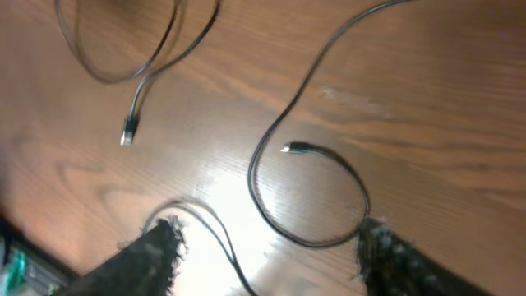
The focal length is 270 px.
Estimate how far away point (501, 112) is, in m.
0.261
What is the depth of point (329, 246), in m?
0.325
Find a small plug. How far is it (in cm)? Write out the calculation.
Pixel: (130, 122)
Endpoints: (126, 145), (132, 116)
Span in the image = √((132 − 126)² + (145 − 116)²) = 30 px
Physical span ≈ 4.5 cm
Depth = focal length × physical span / span in the image = 270 × 4.5 / 30 = 40.5 cm
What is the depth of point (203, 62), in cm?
34.9
